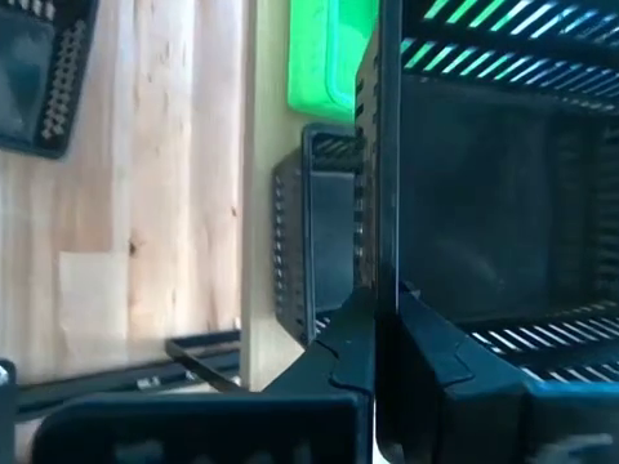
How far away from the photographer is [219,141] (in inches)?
14.84

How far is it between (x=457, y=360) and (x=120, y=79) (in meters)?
0.340

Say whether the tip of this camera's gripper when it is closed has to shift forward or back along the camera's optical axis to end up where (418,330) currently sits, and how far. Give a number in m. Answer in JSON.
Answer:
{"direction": "back", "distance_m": 0.030}

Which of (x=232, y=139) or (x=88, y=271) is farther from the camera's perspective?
(x=232, y=139)

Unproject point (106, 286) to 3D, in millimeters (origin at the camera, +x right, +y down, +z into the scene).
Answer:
(-153, 41, 326)

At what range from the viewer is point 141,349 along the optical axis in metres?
0.342

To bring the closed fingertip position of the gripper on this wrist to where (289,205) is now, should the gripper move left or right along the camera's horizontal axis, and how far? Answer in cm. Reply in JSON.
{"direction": "left", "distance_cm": 2.8}

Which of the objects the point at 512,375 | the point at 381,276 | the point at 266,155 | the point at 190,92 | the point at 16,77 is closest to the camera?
the point at 512,375

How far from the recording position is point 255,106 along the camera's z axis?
232 millimetres

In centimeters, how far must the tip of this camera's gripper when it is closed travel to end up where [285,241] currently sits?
11.8

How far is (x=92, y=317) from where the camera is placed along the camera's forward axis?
32.1cm

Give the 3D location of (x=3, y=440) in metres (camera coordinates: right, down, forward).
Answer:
(-0.190, 0.130, 0.272)

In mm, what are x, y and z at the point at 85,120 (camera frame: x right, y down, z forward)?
(-163, -81, 316)

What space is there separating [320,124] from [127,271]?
212 mm

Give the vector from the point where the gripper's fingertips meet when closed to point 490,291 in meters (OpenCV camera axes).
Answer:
(0.074, 0.012, 0.099)

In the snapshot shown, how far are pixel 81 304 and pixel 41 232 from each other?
5.8 centimetres

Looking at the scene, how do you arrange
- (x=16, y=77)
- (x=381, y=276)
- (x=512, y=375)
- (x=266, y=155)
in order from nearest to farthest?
(x=512, y=375)
(x=381, y=276)
(x=266, y=155)
(x=16, y=77)

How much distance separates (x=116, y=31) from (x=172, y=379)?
0.273m

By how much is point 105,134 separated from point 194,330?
0.566ft

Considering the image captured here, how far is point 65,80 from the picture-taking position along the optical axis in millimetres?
285

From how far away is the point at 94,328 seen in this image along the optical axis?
322 millimetres

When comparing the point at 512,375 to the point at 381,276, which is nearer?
the point at 512,375

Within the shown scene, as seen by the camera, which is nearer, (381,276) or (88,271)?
(381,276)

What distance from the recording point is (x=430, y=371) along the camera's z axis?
0.065 metres

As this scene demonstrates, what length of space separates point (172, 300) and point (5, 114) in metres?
0.174

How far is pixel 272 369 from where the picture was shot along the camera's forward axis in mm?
235

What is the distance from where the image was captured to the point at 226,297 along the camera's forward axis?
15.15 inches
